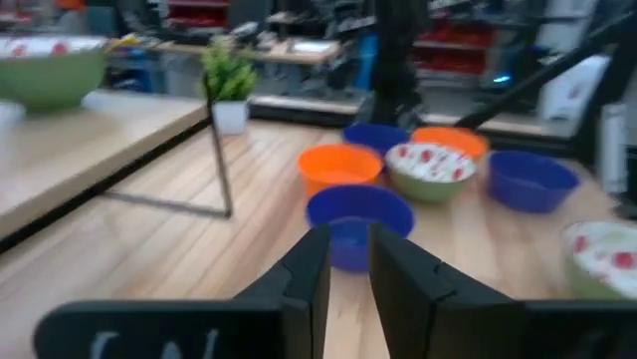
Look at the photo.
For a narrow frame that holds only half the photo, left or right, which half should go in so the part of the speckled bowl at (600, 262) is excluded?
Left
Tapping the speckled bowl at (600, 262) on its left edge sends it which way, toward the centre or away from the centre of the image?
Away from the centre
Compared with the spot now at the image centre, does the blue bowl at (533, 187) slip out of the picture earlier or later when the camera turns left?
Earlier
